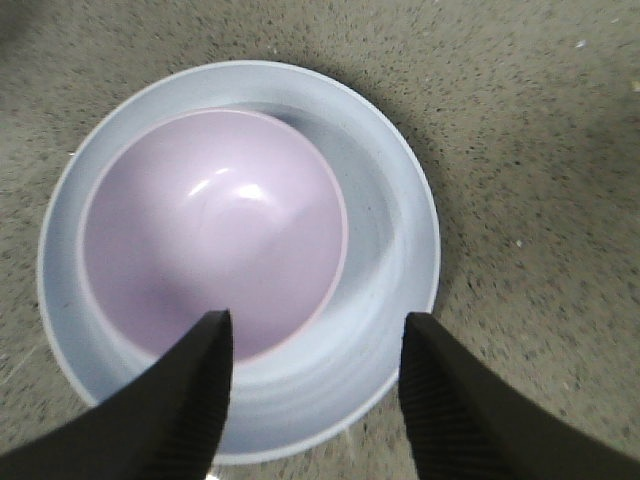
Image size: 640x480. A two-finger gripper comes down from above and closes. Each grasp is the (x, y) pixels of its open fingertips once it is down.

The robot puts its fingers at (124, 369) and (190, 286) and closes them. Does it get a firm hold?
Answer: Yes

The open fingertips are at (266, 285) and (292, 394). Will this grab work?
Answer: Yes

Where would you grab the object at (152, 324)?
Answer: [[74, 218], [180, 236]]

